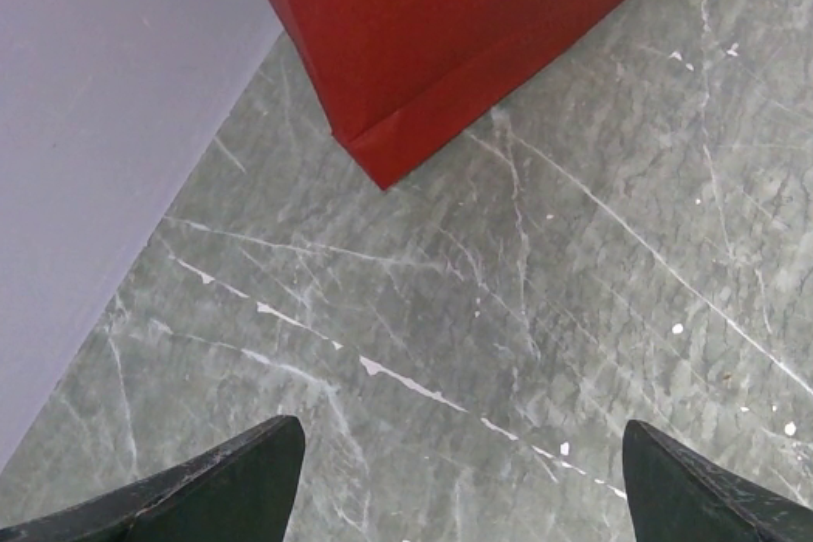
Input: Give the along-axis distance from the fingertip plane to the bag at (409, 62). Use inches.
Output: 13.2 in.
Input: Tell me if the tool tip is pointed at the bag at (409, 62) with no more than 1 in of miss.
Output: No.
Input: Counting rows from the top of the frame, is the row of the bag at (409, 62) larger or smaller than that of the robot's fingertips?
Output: Smaller.
